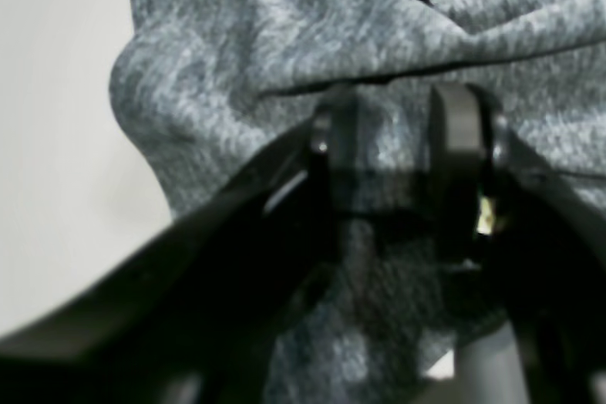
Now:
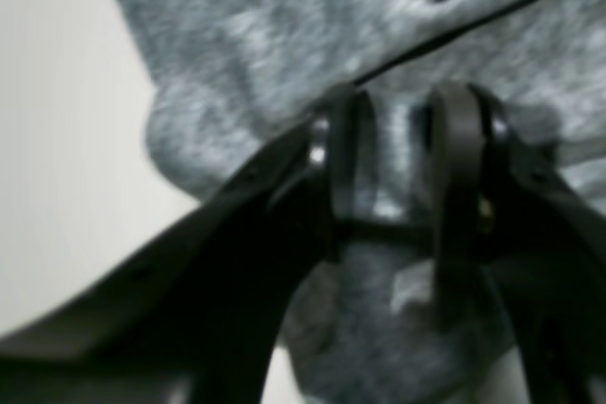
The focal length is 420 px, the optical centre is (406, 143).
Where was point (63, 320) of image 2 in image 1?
on the gripper
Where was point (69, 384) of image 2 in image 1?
on the gripper
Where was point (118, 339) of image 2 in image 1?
on the gripper
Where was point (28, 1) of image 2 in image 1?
out of view
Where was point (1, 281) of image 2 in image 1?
out of view
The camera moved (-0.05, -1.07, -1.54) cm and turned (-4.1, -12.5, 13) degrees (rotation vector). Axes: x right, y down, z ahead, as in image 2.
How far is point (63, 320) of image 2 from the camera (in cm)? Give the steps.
In image 1: it moves with the camera, so can't triangulate
Depth by eye ≈ 5.1 cm
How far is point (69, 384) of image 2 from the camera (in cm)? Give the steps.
In image 1: it moves with the camera, so can't triangulate
Depth by eye ≈ 4.1 cm
